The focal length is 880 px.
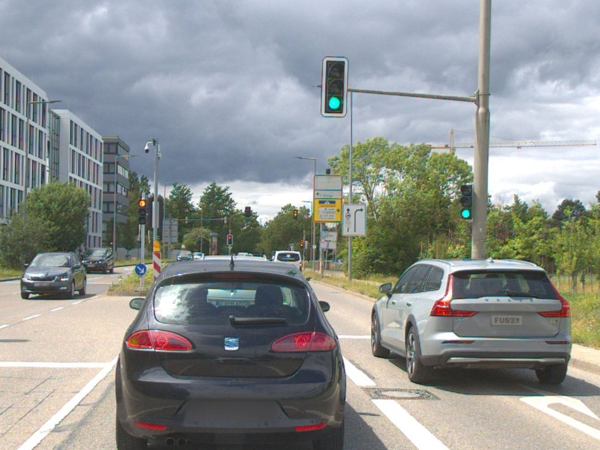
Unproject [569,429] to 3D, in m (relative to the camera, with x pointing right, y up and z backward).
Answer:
(2.41, -1.74, -7.96)

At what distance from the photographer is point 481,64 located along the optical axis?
22.6m

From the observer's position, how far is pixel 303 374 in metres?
6.07

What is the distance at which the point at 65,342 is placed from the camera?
14647mm

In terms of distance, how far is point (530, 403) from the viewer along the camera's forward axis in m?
9.32

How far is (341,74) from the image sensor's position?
71.5ft

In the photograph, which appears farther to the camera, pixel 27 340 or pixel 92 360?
pixel 27 340

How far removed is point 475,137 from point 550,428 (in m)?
15.3

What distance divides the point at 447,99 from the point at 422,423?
15.4m

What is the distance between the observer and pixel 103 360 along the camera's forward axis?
40.3ft

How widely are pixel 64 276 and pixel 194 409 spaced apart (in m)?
23.4

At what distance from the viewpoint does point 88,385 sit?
390 inches

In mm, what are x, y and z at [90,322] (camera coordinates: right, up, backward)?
(-4558, -2016, -18791)

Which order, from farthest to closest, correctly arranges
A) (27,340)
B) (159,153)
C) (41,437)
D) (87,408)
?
1. (159,153)
2. (27,340)
3. (87,408)
4. (41,437)

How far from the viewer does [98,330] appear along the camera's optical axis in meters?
16.9

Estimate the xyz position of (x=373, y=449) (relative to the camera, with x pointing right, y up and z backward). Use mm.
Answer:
(591, -1720, -7033)

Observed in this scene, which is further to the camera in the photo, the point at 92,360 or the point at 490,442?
the point at 92,360

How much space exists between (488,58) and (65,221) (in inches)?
1654

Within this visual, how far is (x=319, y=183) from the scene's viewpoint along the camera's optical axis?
67916 mm

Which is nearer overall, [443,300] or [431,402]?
[431,402]

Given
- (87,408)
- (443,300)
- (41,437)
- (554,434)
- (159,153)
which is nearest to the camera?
(41,437)

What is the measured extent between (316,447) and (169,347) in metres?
1.46

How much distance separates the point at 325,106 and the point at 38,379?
12.8 m
